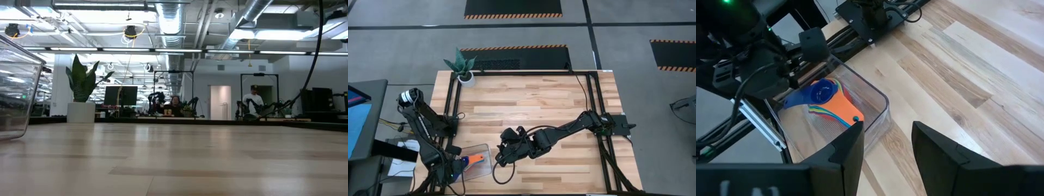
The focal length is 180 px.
Operator: Is the target, the orange cup at (843, 111), left or right of where the fingers are?
(A) left
(B) right
Robot: (A)
Operator: In the direction the gripper is pointing, how far off is the basket at (878, 106)?
(A) 1057 millimetres
(B) 259 millimetres
(C) 523 millimetres
(D) 128 millimetres
Robot: (B)
Operator: Would the orange cup at (843, 111) remain out ahead of the end effector after it moves 430 millimetres forward?
(A) No
(B) Yes
Robot: (A)
